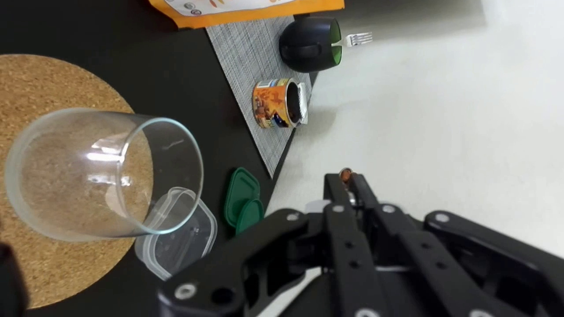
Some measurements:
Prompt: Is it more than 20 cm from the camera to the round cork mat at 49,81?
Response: yes

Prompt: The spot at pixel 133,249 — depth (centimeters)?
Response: 31.3 cm

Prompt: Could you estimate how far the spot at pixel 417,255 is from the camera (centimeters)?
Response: 9.3 cm

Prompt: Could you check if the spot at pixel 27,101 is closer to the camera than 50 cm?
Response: yes

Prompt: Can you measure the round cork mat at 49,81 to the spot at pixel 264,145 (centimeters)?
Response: 37.2 cm

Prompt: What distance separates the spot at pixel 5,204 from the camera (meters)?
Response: 0.212 m

